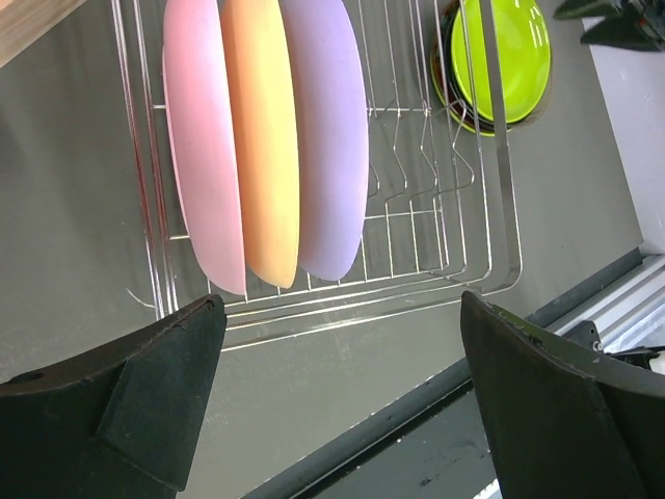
Q1. Align with the dish rack @ [442, 234]: left or right?
A1. right

Q2. how much further does the gripper need to advance to be level with the dish rack @ [442, 234]
Measure in millimeters.
A2. approximately 236 mm

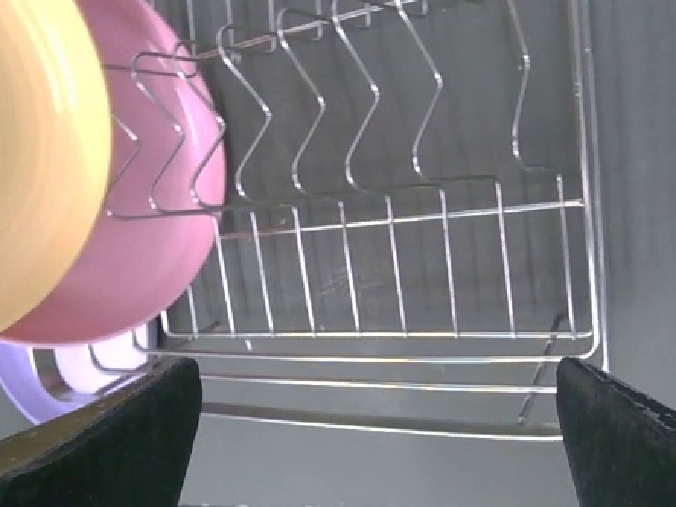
Q3. Align with the pink plate @ [134, 268]: left or right?
A3. left

Q4. how much further does the gripper need to advance to be level with the dish rack @ [401, 279]
Measure in millimeters.
A4. approximately 148 mm

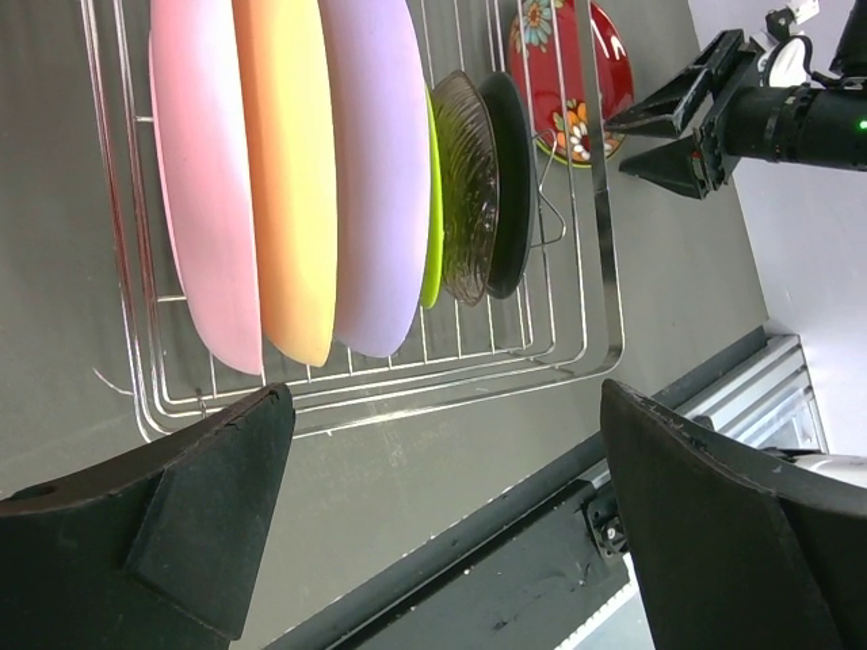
Q5. Align with the dish rack @ [529, 341]: left or right?
A5. right

Q6. how much further does the gripper need to advance to be level with the lime green plate @ [438, 263]
Measure in millimeters.
A6. approximately 131 mm

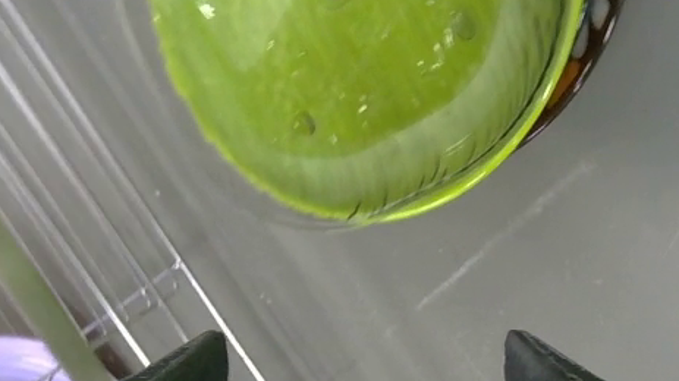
Q7. Align with the rack @ [6, 141]: left or right?
A7. left

Q8. how much further does the gripper need to advance to be level with the lime plate @ [365, 54]
Measure in millimeters.
A8. approximately 93 mm

